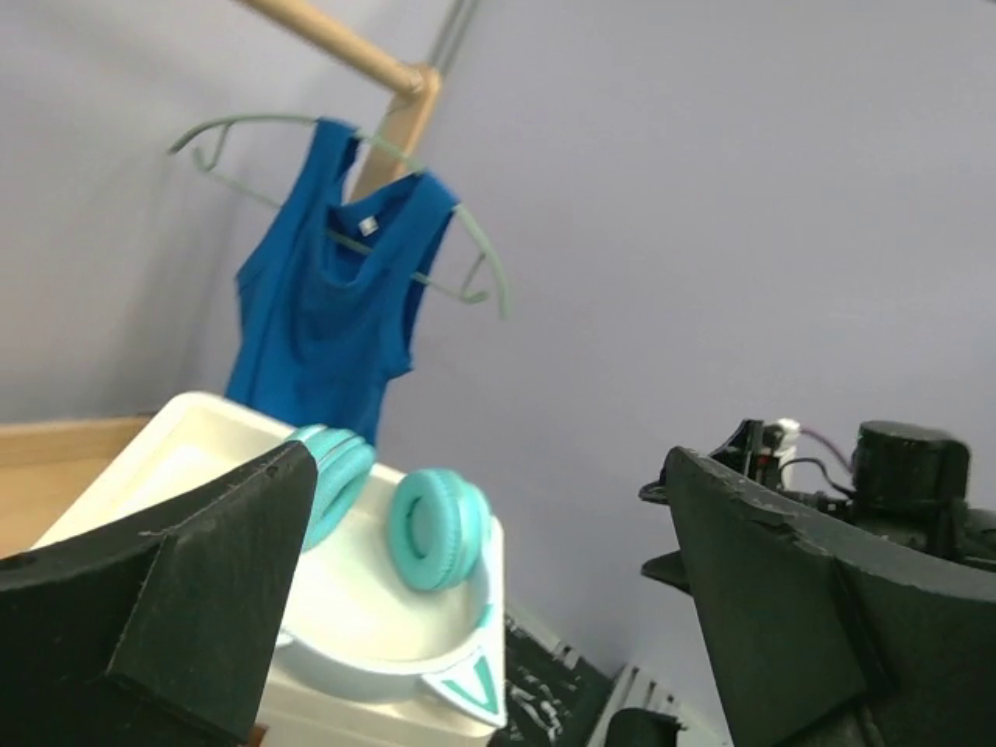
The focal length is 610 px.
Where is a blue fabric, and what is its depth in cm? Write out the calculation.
Pixel: (330, 312)
Endpoints: (251, 255), (419, 301)
Apparent size = sqrt((419 - 251)**2 + (301 - 255)**2) = 174 px
True size ~ 19.4 cm
Distance = focal length * true size / apparent size = 610 * 19.4 / 174 = 68.0 cm
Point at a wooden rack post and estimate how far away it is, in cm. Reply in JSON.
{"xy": [416, 84], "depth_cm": 64.8}
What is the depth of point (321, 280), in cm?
65.4
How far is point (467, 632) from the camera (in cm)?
39.4
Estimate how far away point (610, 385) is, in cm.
88.1
